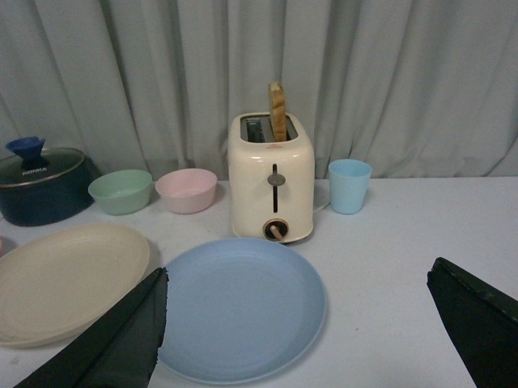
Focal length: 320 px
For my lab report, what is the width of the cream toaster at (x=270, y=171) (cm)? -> The width of the cream toaster at (x=270, y=171) is 12.4 cm.
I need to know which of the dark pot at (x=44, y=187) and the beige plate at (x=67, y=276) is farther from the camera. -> Comparing the beige plate at (x=67, y=276) and the dark pot at (x=44, y=187), the more distant object is the dark pot.
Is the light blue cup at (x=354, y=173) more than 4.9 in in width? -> no
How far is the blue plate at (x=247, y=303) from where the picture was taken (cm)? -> The range from the camera to the blue plate at (x=247, y=303) is 41.8 cm.
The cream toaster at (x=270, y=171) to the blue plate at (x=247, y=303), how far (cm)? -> Straight-line distance, the cream toaster at (x=270, y=171) to the blue plate at (x=247, y=303): 17.9 cm.
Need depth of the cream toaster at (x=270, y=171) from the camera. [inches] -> From the viewpoint of this photo, the cream toaster at (x=270, y=171) is 17.6 in away.
